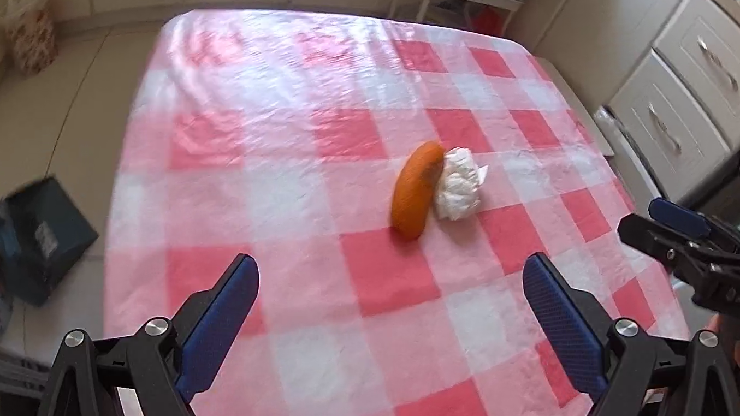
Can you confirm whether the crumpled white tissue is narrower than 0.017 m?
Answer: No
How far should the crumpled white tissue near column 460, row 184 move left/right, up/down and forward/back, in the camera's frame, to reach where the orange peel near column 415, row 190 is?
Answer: 0.034 m to the left; 0.003 m down; 0.014 m back
